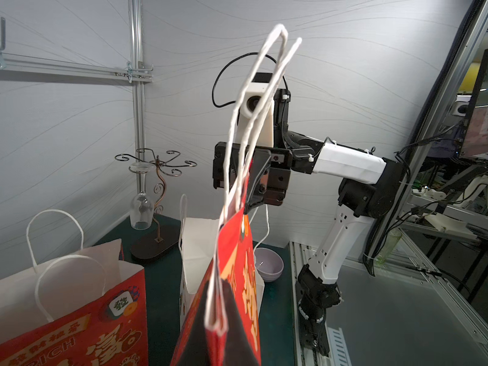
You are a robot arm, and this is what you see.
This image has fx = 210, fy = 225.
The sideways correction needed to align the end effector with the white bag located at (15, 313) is 272mm to the left.
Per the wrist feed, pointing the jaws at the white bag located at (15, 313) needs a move down.
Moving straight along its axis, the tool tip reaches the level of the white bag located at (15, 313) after 107mm.
